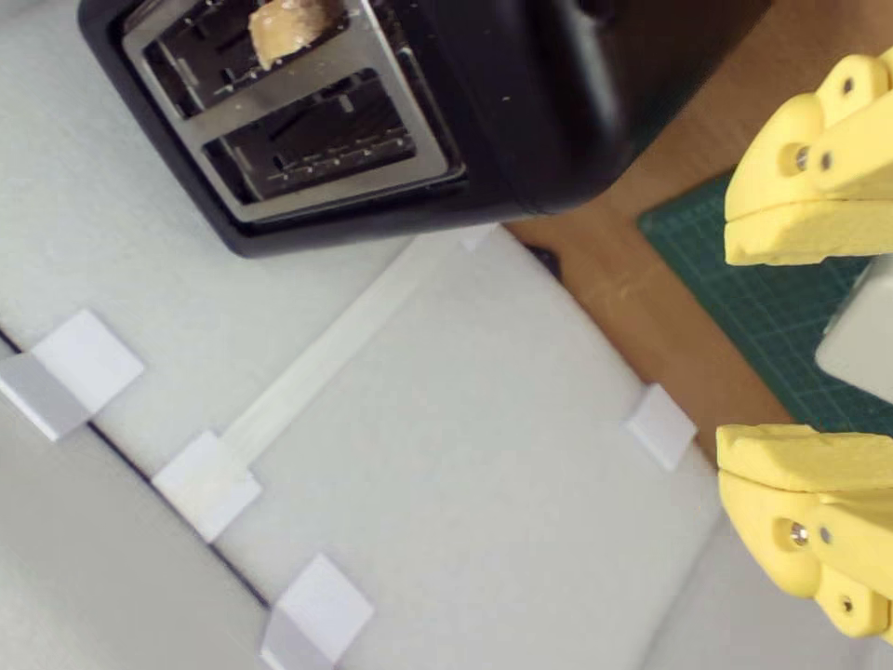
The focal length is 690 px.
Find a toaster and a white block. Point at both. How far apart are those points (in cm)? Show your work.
Toaster: pixel (519, 77), depth ≈ 30.3 cm
White block: pixel (659, 424), depth ≈ 77.5 cm
Gap in the image plane ≈ 33.3 cm
Depth gap = 77.5 - 30.3 = 47.2 cm
Distance = sqrt(gap in the image plane^2 + depth gap^2) = sqrt(33.3^2 + 47.2^2) = 57.8 cm
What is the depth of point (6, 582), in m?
0.43
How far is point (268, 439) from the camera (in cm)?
60.5
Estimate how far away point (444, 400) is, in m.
0.68
